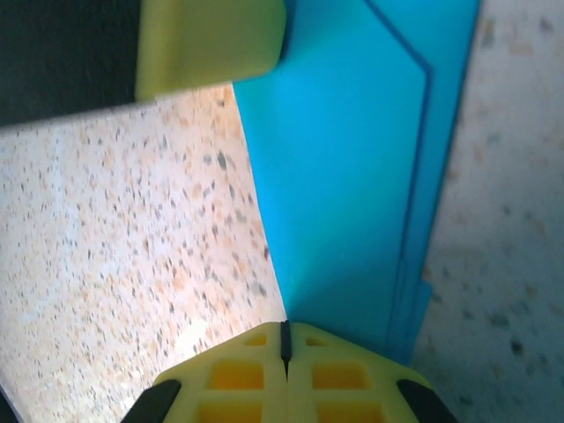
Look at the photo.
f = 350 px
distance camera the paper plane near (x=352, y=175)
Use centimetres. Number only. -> 7.6
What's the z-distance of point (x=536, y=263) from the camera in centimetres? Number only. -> 6.1
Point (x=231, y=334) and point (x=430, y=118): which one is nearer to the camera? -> point (x=430, y=118)
